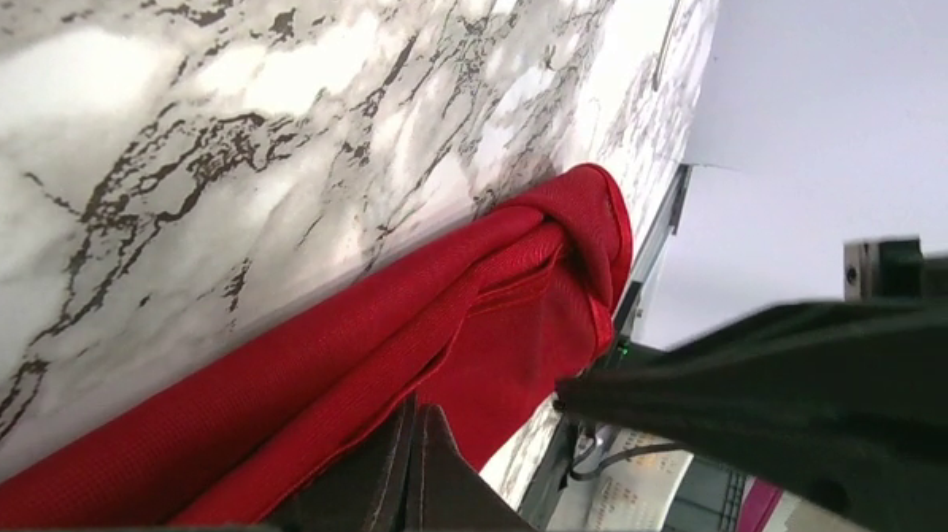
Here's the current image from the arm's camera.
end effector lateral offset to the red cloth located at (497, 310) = right: 2.1 centimeters
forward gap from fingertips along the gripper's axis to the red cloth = 3.6 centimeters
